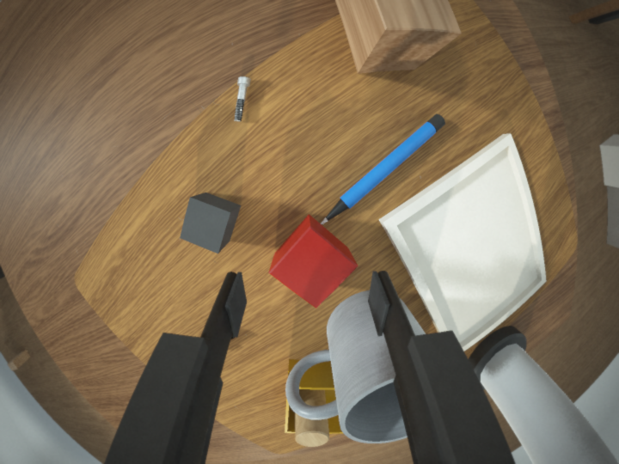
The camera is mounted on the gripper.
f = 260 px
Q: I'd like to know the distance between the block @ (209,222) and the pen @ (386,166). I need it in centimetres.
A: 12.6 centimetres or so.
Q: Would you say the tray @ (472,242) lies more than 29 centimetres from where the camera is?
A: no
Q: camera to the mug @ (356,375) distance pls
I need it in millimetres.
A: 129 millimetres or so.
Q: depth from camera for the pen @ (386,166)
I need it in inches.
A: It's roughly 6.7 inches from the lens.
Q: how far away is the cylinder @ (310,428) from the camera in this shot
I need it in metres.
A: Estimated at 0.172 metres.
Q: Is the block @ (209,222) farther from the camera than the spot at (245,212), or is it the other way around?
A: The spot at (245,212) is farther.
